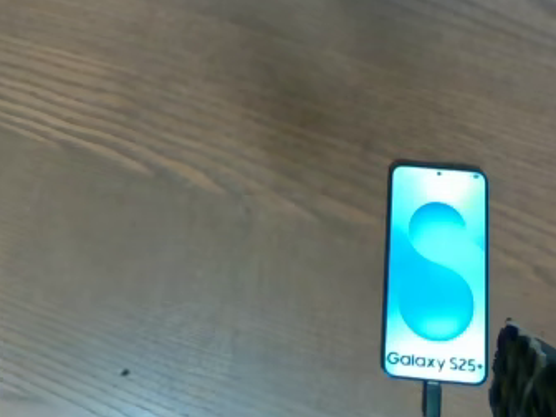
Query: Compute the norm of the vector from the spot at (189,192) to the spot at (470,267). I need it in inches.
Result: Estimated: 9 inches.
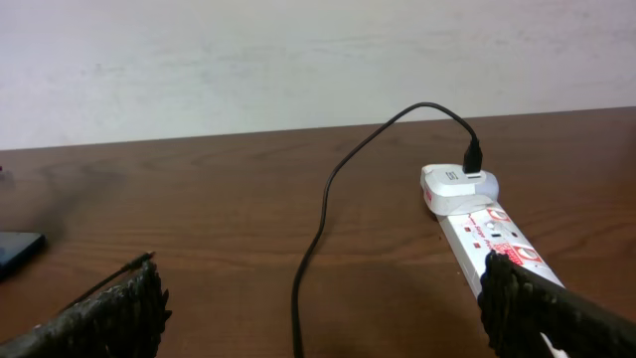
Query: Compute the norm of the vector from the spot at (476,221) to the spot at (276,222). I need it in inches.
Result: Estimated: 9 inches.
